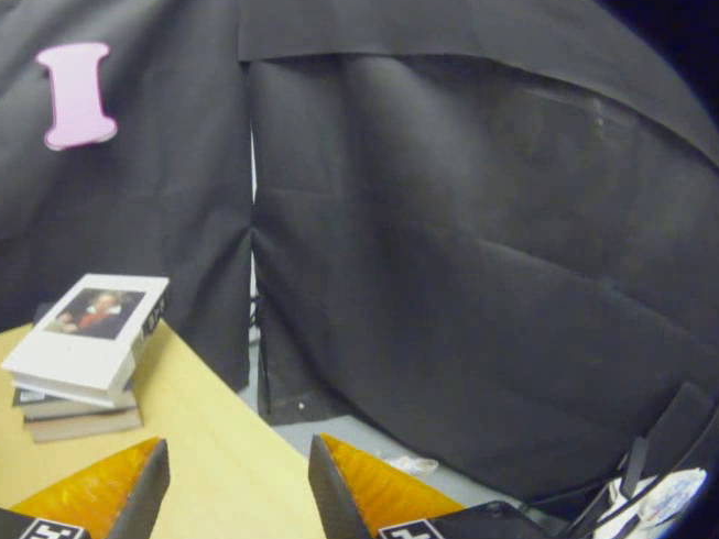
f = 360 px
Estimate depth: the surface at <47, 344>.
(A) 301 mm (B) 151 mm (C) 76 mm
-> (A)
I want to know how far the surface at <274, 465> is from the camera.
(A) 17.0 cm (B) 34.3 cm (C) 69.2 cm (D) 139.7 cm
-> (B)
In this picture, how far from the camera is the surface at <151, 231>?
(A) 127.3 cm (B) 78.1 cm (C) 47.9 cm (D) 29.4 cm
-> (B)
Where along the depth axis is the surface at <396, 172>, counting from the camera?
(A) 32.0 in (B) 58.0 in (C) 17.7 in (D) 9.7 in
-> (A)
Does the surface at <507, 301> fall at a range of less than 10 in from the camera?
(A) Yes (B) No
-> (B)
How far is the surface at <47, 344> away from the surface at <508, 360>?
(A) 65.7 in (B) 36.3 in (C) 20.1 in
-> (B)
